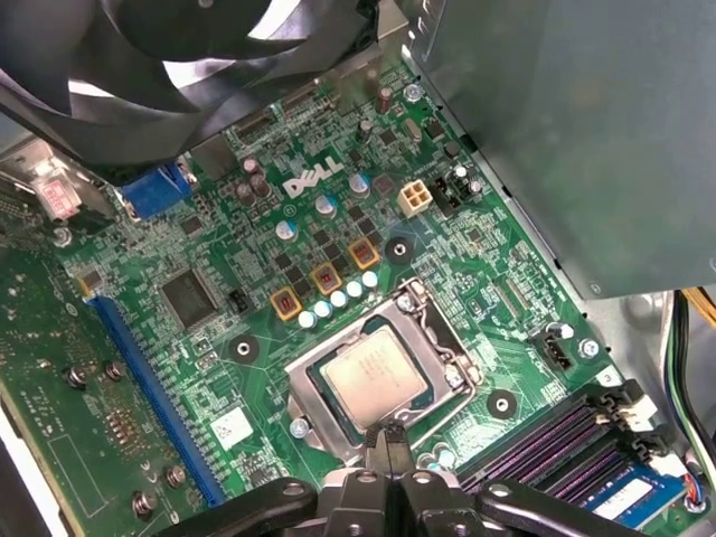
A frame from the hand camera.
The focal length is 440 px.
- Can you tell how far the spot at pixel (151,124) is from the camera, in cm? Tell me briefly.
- The spot at pixel (151,124) sits about 12.6 cm away.
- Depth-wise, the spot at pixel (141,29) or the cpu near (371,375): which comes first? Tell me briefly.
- The spot at pixel (141,29) is nearer.
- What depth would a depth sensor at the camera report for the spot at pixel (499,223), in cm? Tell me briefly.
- Close to 19.1 cm.
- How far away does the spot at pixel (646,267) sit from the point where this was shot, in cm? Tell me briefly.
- Maybe 15.0 cm.
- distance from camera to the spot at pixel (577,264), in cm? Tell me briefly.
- The camera is 18.5 cm from the spot at pixel (577,264).
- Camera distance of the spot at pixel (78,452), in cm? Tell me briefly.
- It's about 11.3 cm away.
